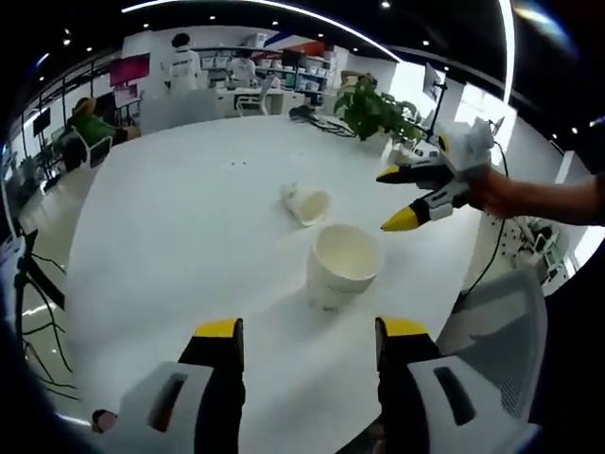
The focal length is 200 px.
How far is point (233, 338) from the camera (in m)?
0.080
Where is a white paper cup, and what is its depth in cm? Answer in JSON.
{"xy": [345, 257], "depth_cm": 21.7}
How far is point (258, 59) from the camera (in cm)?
374.1
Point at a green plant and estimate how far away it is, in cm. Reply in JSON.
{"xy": [372, 113], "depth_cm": 63.5}
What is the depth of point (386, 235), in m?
0.396
